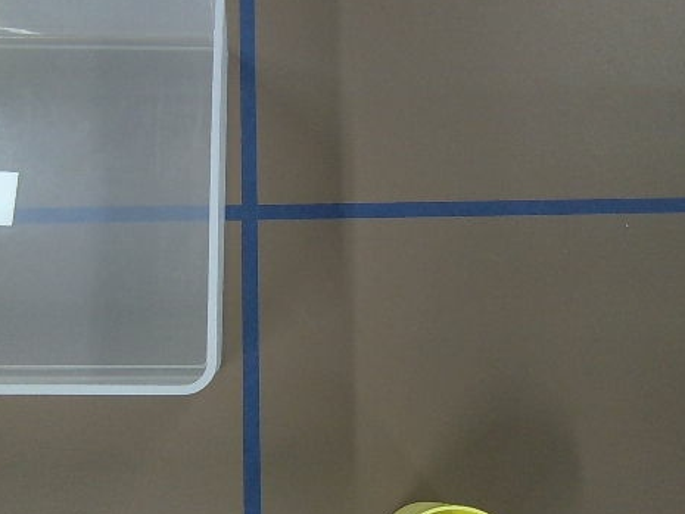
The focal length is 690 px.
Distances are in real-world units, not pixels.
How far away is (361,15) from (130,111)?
0.166 metres

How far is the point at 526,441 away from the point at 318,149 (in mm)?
224

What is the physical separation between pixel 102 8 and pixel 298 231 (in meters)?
0.183

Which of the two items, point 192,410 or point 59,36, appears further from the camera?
point 59,36

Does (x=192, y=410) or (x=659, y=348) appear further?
(x=659, y=348)

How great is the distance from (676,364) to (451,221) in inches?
6.57

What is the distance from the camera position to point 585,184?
0.454 meters

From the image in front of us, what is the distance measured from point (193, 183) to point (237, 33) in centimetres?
10.7

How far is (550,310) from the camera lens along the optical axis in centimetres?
43.6

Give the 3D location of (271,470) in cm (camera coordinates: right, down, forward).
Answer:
(-4.2, 12.8, 40.5)

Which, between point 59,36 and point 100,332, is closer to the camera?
point 100,332

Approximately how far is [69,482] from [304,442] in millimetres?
140

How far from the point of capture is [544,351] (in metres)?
0.430

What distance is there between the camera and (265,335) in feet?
1.379

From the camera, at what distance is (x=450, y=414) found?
0.419 meters

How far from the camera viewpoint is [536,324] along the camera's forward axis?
0.433 metres

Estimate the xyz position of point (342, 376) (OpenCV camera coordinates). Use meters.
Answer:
(0.000, 0.073, 0.419)

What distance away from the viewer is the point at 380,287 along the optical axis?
0.431 metres

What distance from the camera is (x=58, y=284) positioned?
1.368 ft

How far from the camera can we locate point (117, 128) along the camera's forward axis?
1.440 ft

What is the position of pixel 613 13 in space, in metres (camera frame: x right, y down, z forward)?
(0.185, -0.166, 0.479)
